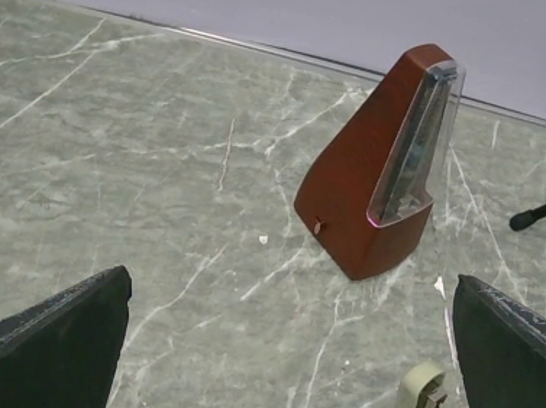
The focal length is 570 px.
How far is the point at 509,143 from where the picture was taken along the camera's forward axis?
0.718 m

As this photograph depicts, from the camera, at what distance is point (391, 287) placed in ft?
1.725

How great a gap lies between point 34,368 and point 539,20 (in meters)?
0.726

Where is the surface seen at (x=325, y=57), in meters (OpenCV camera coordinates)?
(0.068, -0.190, 0.735)

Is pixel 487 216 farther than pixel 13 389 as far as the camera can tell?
Yes

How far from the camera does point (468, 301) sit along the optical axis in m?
0.130

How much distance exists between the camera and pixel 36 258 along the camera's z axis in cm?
46.1

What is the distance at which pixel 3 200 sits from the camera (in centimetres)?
48.8

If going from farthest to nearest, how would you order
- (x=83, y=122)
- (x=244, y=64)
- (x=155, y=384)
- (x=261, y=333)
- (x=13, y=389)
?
(x=244, y=64) > (x=83, y=122) > (x=261, y=333) > (x=155, y=384) > (x=13, y=389)

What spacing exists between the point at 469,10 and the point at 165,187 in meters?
0.424

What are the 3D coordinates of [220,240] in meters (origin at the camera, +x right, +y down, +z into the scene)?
(-0.046, 0.033, 0.514)

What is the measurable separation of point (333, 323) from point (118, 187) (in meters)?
0.229

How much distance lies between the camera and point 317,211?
0.528 metres

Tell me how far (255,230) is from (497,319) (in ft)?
1.398

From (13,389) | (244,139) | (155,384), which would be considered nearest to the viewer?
(13,389)

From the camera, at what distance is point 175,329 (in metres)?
0.450

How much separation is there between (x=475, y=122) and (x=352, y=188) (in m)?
0.327

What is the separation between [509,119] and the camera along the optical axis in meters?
0.752

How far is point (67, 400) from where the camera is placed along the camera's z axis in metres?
0.115

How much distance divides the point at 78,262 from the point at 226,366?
0.481ft

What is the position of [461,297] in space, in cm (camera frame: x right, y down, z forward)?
(4.6, 2.3, 13.6)

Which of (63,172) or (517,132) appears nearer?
(63,172)

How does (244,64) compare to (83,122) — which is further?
(244,64)
